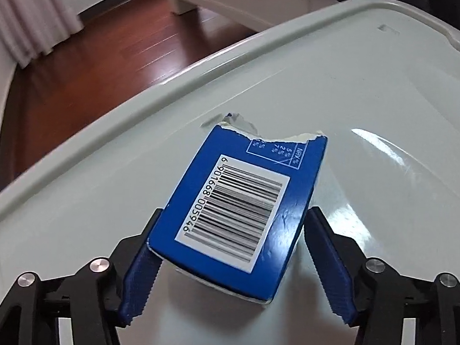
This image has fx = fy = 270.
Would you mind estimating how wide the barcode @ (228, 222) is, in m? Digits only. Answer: 0.027
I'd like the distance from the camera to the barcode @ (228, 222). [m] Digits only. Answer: 0.087
